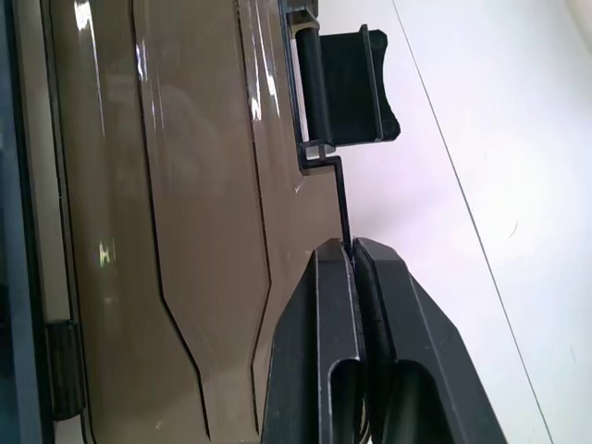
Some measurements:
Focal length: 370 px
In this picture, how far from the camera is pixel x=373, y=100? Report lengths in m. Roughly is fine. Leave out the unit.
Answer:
0.11
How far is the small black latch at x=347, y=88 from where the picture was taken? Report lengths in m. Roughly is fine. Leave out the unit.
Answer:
0.11
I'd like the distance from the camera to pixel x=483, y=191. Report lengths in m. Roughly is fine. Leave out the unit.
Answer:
0.27
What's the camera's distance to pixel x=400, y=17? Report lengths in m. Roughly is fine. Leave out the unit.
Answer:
0.24
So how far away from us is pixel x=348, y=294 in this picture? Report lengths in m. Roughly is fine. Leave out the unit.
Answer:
0.07
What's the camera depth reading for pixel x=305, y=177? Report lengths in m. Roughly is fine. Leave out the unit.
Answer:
0.11
